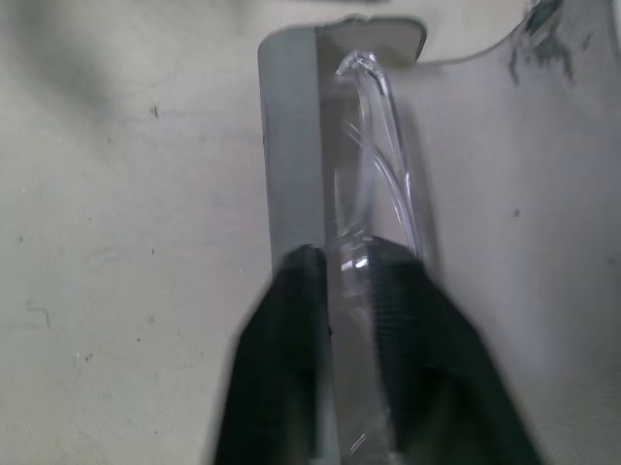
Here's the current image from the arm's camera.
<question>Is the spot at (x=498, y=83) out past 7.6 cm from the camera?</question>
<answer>Yes</answer>
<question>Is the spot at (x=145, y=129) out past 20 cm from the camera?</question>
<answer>No</answer>
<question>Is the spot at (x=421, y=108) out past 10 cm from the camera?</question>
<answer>Yes</answer>
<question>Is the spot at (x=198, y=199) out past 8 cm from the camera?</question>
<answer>Yes</answer>
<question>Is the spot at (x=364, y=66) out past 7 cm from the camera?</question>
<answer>Yes</answer>
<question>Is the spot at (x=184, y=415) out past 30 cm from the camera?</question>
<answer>No</answer>
